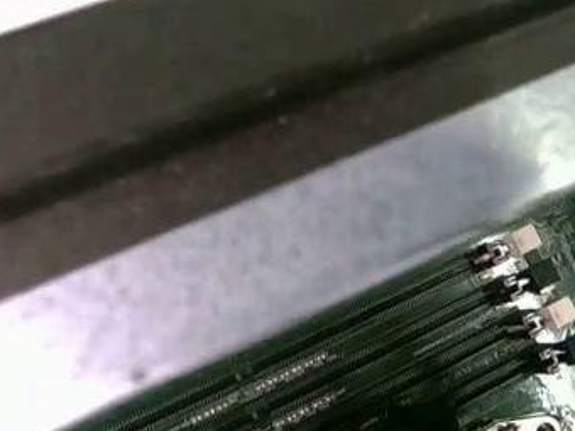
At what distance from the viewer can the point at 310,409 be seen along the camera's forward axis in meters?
0.174

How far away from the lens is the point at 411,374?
0.579 ft

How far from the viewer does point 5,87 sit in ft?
0.108

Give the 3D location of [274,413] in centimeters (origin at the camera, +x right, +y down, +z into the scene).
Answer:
(-0.3, 5.0, 17.4)

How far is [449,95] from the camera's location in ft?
0.114

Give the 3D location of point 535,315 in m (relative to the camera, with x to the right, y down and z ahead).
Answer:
(0.065, 0.026, 0.170)

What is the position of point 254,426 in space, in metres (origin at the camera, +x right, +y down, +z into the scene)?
(-0.008, 0.052, 0.173)

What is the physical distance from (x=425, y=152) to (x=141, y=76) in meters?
0.015

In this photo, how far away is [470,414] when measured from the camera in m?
0.176

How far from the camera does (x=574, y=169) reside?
0.035 metres

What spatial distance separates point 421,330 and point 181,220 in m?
0.154

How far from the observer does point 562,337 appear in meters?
0.169

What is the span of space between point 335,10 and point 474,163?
0.011 metres

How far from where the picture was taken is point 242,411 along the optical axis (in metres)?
0.174

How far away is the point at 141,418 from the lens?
173 mm

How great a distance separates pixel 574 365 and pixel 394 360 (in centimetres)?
5.1

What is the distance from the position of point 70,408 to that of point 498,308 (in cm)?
16.2
